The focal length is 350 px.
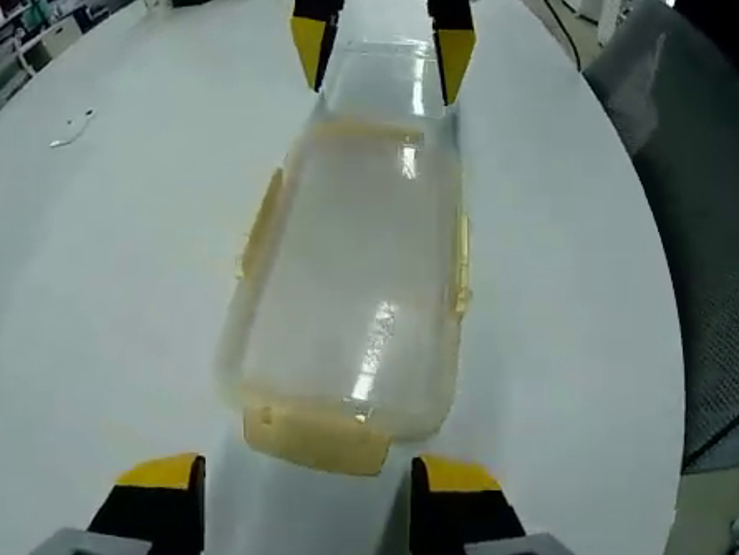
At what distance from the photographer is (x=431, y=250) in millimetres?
186

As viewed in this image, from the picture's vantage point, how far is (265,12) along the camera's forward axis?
0.406 meters

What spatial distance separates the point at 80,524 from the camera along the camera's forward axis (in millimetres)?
102

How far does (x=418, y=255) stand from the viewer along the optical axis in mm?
185

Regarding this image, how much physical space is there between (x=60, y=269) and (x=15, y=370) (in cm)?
8.4

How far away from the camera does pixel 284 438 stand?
0.445 ft

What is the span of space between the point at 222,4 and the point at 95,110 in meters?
0.364

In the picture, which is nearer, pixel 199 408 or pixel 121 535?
pixel 121 535

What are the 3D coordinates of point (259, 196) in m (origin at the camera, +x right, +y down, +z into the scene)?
(-0.067, -0.051, 0.206)

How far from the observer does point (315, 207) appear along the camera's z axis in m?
0.200

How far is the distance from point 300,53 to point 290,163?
0.075m

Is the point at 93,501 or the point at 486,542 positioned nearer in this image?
the point at 486,542

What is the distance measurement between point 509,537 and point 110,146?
0.380 meters

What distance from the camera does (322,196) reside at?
0.671ft

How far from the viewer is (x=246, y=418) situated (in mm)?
138

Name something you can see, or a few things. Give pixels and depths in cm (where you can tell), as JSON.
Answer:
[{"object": "clear plastic container", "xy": [357, 277]}, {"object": "white table", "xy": [67, 285], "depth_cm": 17.3}, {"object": "clear lid", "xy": [385, 73]}]

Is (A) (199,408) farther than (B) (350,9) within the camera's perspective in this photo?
No

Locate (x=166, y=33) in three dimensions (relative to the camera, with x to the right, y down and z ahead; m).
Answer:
(-0.315, -0.423, 0.411)
